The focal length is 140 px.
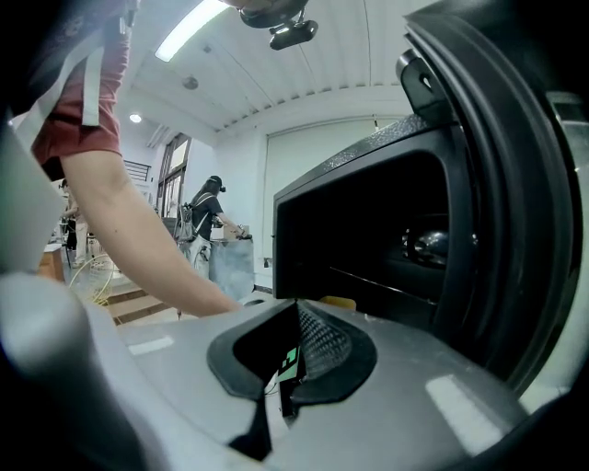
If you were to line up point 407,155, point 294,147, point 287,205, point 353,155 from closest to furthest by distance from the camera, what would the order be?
point 407,155, point 353,155, point 287,205, point 294,147

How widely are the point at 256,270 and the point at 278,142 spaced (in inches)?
81.82

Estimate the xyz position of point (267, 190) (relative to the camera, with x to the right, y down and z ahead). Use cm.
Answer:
(-45.6, -66.2, 211.5)

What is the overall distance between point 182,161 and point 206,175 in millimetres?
2360

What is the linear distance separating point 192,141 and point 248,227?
125.16 inches

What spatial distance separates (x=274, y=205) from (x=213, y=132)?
10.062ft

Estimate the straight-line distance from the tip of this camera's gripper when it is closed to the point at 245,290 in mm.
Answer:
1999

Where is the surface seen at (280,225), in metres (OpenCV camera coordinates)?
(-0.039, -0.017, 0.332)

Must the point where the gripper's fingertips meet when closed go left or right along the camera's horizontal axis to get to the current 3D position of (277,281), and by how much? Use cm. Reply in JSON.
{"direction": "left", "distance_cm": 4.0}

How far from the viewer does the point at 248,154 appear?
2036mm

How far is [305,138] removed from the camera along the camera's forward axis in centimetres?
185.1

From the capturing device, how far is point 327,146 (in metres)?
1.737

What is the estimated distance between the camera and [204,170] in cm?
249.0

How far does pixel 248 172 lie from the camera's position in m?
2.040

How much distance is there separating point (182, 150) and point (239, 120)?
10.942 ft

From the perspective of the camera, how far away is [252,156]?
2000 millimetres

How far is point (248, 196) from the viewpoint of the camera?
80.32 inches

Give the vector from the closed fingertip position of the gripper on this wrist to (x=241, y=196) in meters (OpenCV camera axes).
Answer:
(-0.866, -0.635, 1.990)

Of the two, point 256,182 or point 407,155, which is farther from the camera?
point 256,182

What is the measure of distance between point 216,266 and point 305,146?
2.044 m

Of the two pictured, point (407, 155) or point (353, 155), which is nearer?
point (407, 155)

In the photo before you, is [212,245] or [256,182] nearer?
[212,245]

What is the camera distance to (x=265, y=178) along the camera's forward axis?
2123 mm

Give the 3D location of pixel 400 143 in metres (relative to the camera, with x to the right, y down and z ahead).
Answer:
(0.082, -0.071, 0.082)

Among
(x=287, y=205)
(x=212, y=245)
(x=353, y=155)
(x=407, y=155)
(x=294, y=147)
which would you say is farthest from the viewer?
(x=294, y=147)

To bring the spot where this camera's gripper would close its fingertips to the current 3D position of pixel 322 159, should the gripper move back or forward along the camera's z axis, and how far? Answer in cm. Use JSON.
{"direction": "forward", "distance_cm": 166.3}

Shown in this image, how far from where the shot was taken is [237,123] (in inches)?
78.27
